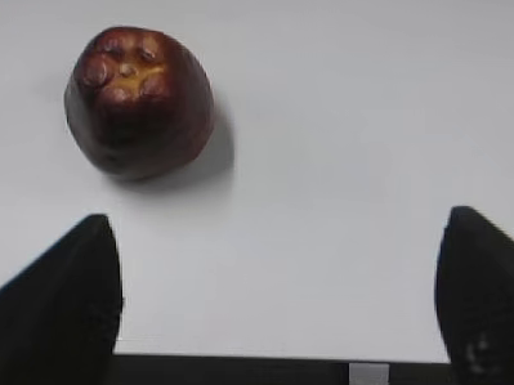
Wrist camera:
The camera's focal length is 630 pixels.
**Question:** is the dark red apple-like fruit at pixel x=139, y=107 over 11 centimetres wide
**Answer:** no

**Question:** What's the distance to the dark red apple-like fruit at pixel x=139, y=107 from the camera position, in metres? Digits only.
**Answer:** 0.262

